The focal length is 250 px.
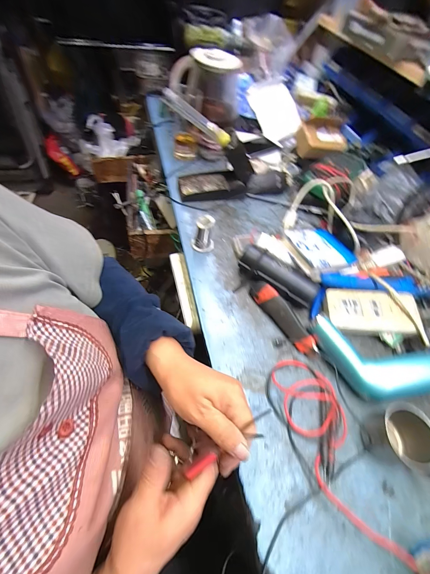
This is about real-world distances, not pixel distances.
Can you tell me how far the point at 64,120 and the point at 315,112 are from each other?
4.715 feet

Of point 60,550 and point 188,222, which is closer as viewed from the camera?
point 60,550

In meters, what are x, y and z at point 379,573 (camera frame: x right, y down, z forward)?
(0.187, 0.326, 0.287)

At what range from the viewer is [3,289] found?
0.688ft

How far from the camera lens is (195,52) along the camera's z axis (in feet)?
1.981

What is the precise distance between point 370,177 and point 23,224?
2.437 feet

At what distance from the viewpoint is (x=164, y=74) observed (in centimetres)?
83.6

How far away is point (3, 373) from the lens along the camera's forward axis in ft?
0.648

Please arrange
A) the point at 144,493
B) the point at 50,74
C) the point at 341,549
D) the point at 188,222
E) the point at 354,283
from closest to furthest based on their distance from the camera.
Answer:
the point at 144,493 → the point at 341,549 → the point at 354,283 → the point at 188,222 → the point at 50,74

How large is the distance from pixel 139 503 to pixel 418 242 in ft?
2.112

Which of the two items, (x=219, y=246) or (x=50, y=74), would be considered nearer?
(x=219, y=246)

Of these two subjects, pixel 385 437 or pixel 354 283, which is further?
pixel 354 283

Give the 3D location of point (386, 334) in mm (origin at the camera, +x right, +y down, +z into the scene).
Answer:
(302, 83, 446)

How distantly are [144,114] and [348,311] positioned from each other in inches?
39.97

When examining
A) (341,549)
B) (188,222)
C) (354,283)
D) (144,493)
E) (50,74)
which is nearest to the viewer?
(144,493)

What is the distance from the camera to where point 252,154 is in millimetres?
695

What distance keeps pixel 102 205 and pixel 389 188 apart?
1545mm

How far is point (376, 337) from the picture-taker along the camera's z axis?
452 mm

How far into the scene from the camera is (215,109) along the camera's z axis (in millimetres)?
758

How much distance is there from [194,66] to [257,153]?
26.0 centimetres

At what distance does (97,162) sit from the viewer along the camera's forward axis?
0.868 metres

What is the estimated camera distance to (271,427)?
35.7 cm

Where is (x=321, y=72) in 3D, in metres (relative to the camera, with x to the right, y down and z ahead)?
(0.391, -0.788, 0.928)
